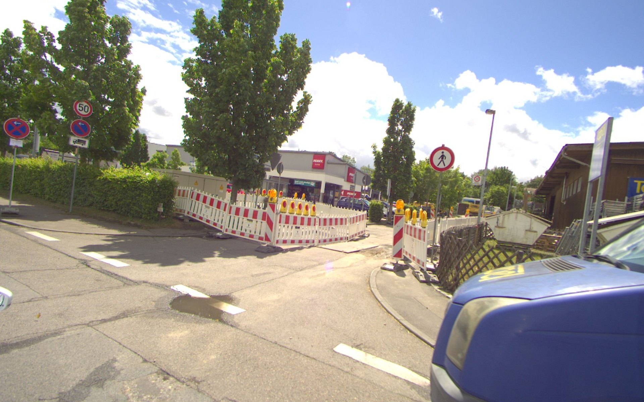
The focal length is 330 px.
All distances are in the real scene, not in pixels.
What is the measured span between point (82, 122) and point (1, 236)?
5.93 meters

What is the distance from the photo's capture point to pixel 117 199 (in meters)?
11.3

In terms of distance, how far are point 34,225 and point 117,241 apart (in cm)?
293

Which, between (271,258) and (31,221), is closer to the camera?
(271,258)

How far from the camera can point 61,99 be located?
39.0ft

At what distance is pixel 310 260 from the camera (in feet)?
27.8

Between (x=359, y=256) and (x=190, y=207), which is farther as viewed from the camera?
(x=190, y=207)

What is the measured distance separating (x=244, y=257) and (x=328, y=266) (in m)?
2.04

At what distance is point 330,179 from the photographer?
43278mm

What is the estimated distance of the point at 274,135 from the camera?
13318 mm

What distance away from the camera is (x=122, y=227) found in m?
10.4

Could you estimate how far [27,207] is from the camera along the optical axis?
41.0 feet

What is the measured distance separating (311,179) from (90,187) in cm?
3163

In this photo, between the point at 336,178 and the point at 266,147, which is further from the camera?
the point at 336,178

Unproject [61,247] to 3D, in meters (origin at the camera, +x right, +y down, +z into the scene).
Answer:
(-5.68, 0.78, 7.17)

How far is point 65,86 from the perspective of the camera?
1256 centimetres

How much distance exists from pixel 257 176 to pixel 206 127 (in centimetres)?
259

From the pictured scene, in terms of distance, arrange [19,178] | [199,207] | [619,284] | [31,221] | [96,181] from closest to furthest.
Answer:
[619,284] → [31,221] → [96,181] → [199,207] → [19,178]

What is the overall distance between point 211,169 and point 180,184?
2650 mm

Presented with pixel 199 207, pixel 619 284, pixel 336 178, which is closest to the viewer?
pixel 619 284

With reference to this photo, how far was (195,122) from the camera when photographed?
12.3 metres

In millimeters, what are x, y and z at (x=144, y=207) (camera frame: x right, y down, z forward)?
(-5769, -63, 10643)

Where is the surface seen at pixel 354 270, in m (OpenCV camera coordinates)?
(0.74, 1.37, 7.84)
